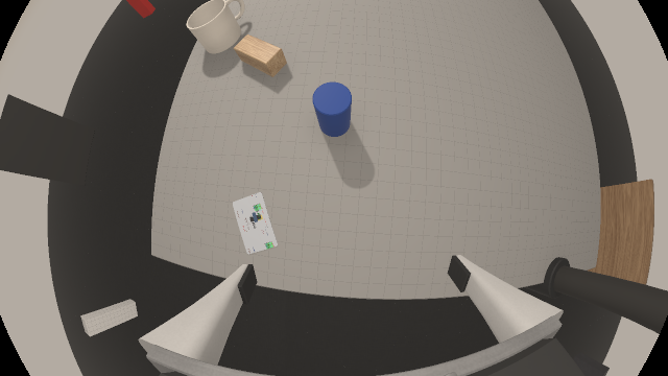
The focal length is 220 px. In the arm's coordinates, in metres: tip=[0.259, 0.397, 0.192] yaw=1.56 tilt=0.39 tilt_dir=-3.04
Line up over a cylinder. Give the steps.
Cylinder: at (333, 108)
Spot straight below the gripper: (347, 231)
Gap right in the picture ≈ -0.013 m
Gap up in the picture ≈ 0.150 m
Picture right, in the arm's axes = (cos(yaw), sin(yaw)) = (cos(1.56), sin(1.56)) = (0.011, 1.000)
Picture up, in the arm's axes = (-sin(yaw), cos(yaw)) = (-1.000, 0.011)
Move = gap right × picture right + gap up × picture up = -0.013 × (0.011, 1.000) + 0.150 × (-1.000, 0.011) = (-0.150, -0.011) m
Target = tip + move = (0.259, 0.397) + (-0.150, -0.011) = (0.109, 0.386) m
Distance to move = √((-0.150)² + (-0.011)²) = 0.150 m
Lined up before the move (within 0.02 m)? 0.150 ≥ 0.02, so no
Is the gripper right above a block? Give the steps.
Block: at (261, 54)
Spot straight below the gripper: (347, 231)
Gap right in the picture ≈ -0.131 m
Gap up in the picture ≈ 0.284 m
Picture right, in the arm's axes = (cos(yaw), sin(yaw)) = (cos(1.56), sin(1.56)) = (0.011, 1.000)
Picture up, in the arm's axes = (-sin(yaw), cos(yaw)) = (-1.000, 0.011)
Move = gap right × picture right + gap up × picture up = -0.131 × (0.011, 1.000) + 0.284 × (-1.000, 0.011) = (-0.285, -0.128) m
Target = tip + move = (0.259, 0.397) + (-0.285, -0.128) = (-0.026, 0.269) m
Distance to move = √((-0.285)² + (-0.128)²) = 0.312 m
Lined up (within 0.02 m)? 0.312 ≥ 0.02, so no
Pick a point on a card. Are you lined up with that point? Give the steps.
Card: at (255, 224)
Spot straight below the gripper: (347, 231)
Gap right in the picture ≈ -0.140 m
Gap up in the picture ≈ 0.011 m
Picture right, in the arm's axes = (cos(yaw), sin(yaw)) = (cos(1.56), sin(1.56)) = (0.011, 1.000)
Picture up, in the arm's axes = (-sin(yaw), cos(yaw)) = (-1.000, 0.011)
Move = gap right × picture right + gap up × picture up = -0.140 × (0.011, 1.000) + 0.011 × (-1.000, 0.011) = (-0.013, -0.140) m
Target = tip + move = (0.259, 0.397) + (-0.013, -0.140) = (0.246, 0.257) m
Distance to move = √((-0.013)² + (-0.140)²) = 0.141 m
Lined up (within 0.02 m)? 0.141 ≥ 0.02, so no
